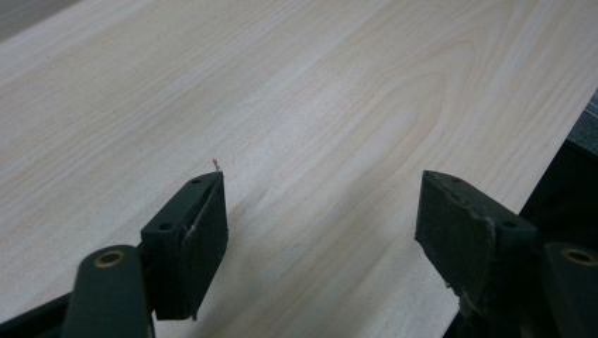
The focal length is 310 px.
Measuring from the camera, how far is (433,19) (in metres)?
0.17

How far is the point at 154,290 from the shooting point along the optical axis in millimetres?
65

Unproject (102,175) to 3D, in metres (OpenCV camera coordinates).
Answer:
(-0.076, 0.002, 0.117)

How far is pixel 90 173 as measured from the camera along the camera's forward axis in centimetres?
11.6

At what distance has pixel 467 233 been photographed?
0.07 m

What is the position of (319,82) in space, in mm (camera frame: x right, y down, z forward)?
(9, -41, 143)

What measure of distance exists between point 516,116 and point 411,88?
0.05 metres

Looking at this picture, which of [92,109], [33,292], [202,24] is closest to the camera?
[33,292]

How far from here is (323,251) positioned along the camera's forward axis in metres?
0.11

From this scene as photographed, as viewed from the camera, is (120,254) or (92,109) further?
(92,109)

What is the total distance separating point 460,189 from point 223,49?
119mm

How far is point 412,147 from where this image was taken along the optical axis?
0.443ft

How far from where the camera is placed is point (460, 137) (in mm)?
140

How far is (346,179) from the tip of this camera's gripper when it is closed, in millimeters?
16

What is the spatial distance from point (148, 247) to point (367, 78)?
12.1cm

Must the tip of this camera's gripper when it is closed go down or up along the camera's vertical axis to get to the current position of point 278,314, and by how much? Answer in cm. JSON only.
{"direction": "down", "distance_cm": 4.2}

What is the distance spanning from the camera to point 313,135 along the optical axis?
13.2cm

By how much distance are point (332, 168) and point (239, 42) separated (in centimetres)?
7.7

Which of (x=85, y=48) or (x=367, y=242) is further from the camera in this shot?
(x=85, y=48)

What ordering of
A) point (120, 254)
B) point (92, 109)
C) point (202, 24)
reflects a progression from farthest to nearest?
point (202, 24)
point (92, 109)
point (120, 254)

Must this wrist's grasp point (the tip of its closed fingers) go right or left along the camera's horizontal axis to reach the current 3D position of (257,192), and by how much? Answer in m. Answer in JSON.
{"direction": "left", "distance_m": 0.026}

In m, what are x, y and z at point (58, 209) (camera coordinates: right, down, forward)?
(-0.088, 0.015, 0.110)

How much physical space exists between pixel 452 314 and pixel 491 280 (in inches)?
2.25

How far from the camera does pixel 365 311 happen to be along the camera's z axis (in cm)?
10.8

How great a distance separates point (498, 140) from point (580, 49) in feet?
0.29

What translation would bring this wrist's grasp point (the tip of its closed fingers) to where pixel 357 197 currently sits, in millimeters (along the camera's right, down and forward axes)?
(14, 4, 10)
